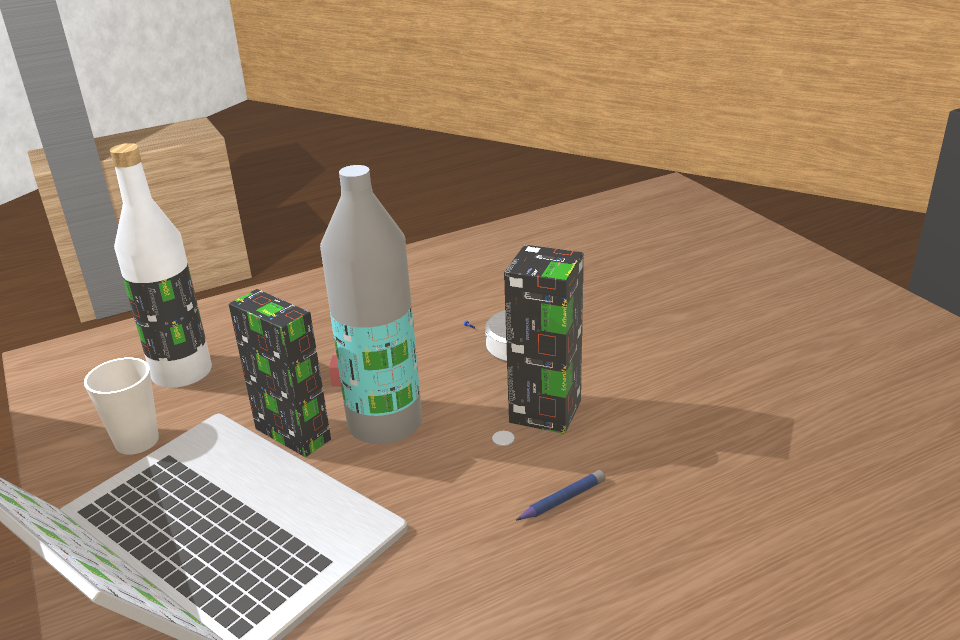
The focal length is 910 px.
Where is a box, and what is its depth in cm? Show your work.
Location: (544, 336)
Endpoints: (541, 428), (544, 247)
Size in the image = sqrt((544 - 541)^2 + (428 - 247)^2) = 181 px
Real size: about 20.8 cm
Distance from the camera = focal length * real size / size in the image = 910 * 20.8 / 181 = 104.6 cm
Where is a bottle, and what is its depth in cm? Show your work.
Location: (371, 314)
Endpoints: (330, 310), (410, 298)
Size in the image = sqrt((410 - 330)^2 + (310 - 298)^2) = 81 px
Real size: about 8.4 cm
Distance from the camera = focal length * real size / size in the image = 910 * 8.4 / 81 = 94.4 cm
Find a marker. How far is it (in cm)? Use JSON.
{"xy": [563, 495], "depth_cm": 92.9}
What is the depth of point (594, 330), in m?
1.21
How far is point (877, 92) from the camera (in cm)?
316.0
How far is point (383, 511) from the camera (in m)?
0.92
